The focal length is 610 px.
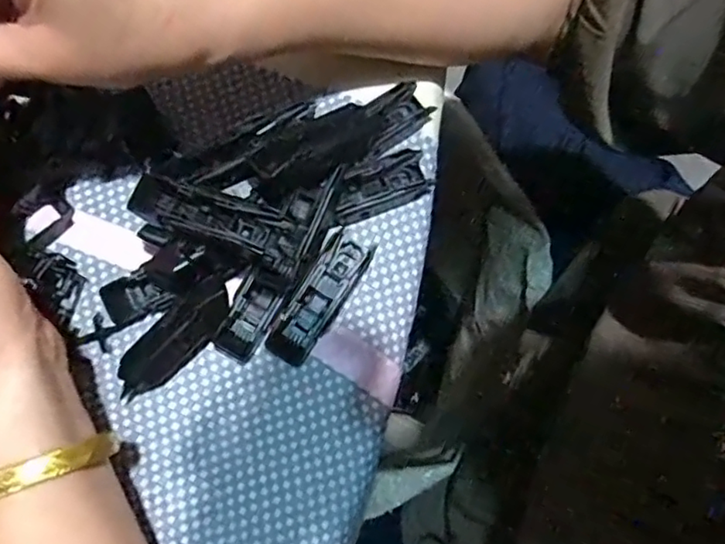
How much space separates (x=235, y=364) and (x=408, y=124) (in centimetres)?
14.5

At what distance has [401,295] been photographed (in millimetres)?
295

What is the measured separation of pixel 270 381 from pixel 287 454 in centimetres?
3.4

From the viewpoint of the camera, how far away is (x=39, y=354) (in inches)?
8.24

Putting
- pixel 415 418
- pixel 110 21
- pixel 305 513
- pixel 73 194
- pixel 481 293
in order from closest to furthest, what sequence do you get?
1. pixel 110 21
2. pixel 305 513
3. pixel 73 194
4. pixel 481 293
5. pixel 415 418

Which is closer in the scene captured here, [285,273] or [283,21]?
[283,21]

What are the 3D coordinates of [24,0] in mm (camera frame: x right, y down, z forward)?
(-114, -92, 207)

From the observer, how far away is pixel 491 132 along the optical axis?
1.812 feet

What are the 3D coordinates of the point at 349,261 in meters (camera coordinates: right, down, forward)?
(-0.006, -0.005, 0.293)

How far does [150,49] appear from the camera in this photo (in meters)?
0.225

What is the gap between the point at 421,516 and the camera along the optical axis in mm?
476

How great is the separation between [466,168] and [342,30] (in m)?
0.329

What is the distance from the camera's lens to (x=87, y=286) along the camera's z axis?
296mm

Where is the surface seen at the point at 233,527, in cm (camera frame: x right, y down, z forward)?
(-5.7, 11.3, 27.1)

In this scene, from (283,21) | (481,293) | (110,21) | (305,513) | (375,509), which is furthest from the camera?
(481,293)

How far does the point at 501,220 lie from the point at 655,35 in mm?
304

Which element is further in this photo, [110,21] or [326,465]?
[326,465]

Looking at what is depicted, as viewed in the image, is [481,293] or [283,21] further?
[481,293]

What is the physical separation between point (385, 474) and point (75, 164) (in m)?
0.327

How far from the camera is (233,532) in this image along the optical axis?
10.66 inches

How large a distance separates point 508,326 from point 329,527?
33.9 centimetres

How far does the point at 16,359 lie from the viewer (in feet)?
0.659

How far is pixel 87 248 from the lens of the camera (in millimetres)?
301
